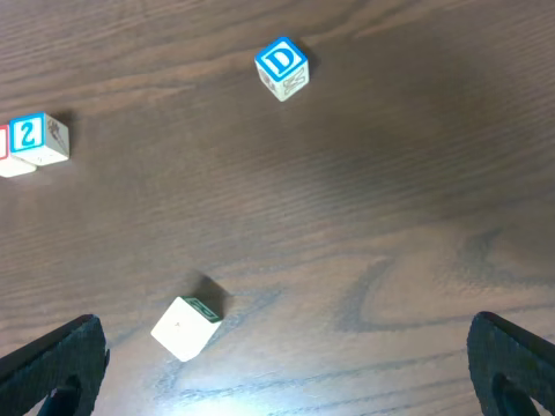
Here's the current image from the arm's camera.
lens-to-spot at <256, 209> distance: 286 millimeters.
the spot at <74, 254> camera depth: 297 millimeters.
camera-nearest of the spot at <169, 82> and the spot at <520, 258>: The spot at <520, 258>.
